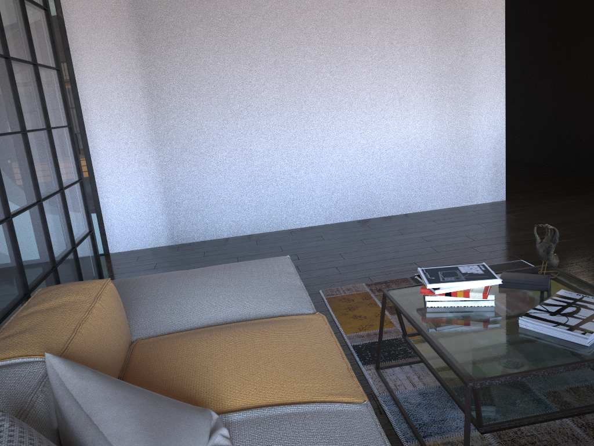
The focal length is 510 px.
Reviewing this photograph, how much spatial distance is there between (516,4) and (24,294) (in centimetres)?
728

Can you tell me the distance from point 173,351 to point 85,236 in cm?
206

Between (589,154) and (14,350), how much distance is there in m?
6.49

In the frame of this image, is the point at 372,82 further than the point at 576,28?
No

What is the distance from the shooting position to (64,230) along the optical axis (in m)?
3.15

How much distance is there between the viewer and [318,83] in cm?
473

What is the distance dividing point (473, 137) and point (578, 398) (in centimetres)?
380

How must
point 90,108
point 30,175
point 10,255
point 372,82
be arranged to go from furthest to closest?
1. point 372,82
2. point 90,108
3. point 30,175
4. point 10,255

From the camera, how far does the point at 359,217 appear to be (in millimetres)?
5082

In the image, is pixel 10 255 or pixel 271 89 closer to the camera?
pixel 10 255

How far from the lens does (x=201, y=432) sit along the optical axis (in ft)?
3.88

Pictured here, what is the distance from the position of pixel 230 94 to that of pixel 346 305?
247cm

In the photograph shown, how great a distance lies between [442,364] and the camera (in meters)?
1.93

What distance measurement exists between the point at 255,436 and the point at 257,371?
1.07 feet

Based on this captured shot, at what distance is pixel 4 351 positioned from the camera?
1.37m

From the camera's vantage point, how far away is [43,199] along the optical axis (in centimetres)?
284

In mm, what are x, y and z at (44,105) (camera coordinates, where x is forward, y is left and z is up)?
(3074, 1506, 722)

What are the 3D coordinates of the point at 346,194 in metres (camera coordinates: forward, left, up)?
(5.01, -0.48, 0.31)

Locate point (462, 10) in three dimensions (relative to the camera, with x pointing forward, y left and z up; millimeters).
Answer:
(4776, -1532, 2005)

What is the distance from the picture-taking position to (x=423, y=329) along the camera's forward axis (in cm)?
176

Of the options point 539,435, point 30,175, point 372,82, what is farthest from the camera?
point 372,82

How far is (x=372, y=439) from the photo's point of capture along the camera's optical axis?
1290 millimetres
